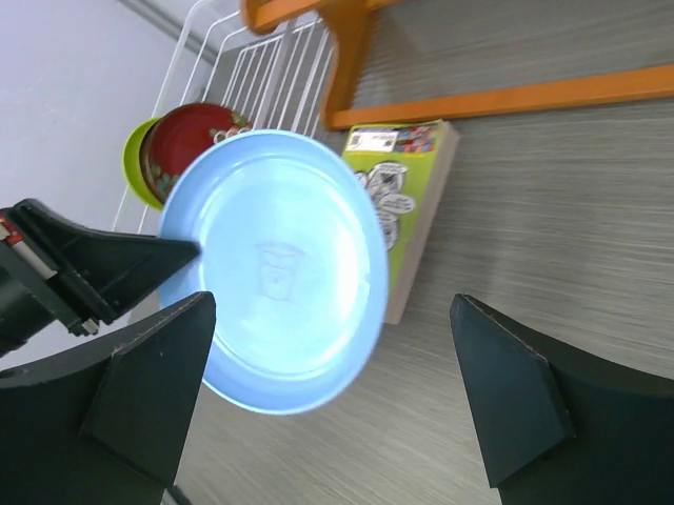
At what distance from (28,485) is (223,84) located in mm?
797

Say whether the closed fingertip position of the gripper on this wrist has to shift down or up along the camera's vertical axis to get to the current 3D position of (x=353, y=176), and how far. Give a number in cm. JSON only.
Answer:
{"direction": "up", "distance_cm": 6.4}

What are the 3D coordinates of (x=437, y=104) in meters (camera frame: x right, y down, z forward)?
(0.096, -0.143, 0.399)

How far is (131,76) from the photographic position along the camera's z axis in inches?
28.78

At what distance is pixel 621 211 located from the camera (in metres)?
0.294

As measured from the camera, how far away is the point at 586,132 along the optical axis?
12.79 inches

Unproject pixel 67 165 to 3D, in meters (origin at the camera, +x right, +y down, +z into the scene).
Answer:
(-0.455, -0.145, 0.685)

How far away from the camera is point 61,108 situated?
26.28 inches

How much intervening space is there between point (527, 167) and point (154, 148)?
43.6cm

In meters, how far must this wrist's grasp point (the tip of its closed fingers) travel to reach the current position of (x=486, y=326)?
0.056

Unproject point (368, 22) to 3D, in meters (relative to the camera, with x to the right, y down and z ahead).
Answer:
(0.037, -0.290, 0.517)

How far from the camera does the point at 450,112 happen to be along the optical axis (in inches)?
15.23

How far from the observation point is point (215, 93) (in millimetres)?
777

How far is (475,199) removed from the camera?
14.67 inches

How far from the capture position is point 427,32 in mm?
461

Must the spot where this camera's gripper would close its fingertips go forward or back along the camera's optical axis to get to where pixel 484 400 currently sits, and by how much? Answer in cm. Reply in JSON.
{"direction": "back", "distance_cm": 3.3}

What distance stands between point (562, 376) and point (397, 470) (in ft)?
1.059

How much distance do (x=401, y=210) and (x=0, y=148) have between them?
632mm

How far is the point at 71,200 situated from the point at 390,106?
0.576 meters

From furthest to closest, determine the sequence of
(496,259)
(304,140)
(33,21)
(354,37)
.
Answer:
(33,21)
(354,37)
(496,259)
(304,140)

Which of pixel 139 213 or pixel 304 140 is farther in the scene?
pixel 139 213

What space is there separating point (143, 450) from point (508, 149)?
0.360 m

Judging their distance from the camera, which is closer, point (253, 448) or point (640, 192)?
point (640, 192)

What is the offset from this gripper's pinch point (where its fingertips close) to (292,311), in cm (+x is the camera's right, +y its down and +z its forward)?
(-3.1, 2.5, 15.0)

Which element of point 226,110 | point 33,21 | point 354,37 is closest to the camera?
point 354,37

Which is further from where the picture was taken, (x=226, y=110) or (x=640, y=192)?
(x=226, y=110)

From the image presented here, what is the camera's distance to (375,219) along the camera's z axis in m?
0.249
